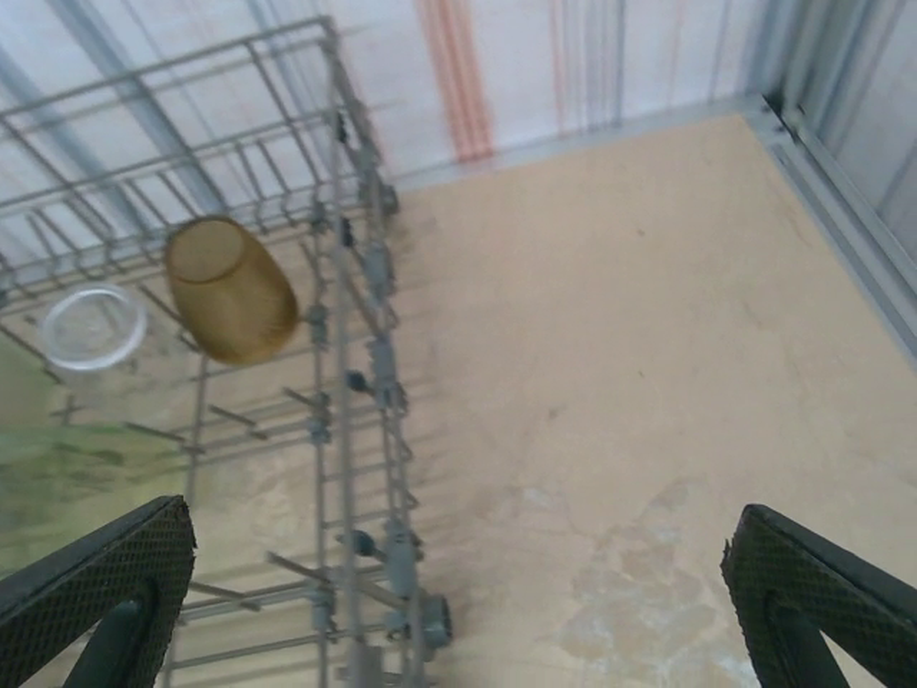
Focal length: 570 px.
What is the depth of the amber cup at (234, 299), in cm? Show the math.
Real span ≈ 9.7 cm
Edge pixels: (186, 224), (271, 356)
Span in pixels = √((271 − 186)² + (356 − 224)²) = 157 px
Depth = focal length × real span ÷ span in pixels = 570 × 9.7 ÷ 157 = 35.2 cm
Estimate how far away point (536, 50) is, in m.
0.48
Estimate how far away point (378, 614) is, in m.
0.32
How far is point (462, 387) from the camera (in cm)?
39.6
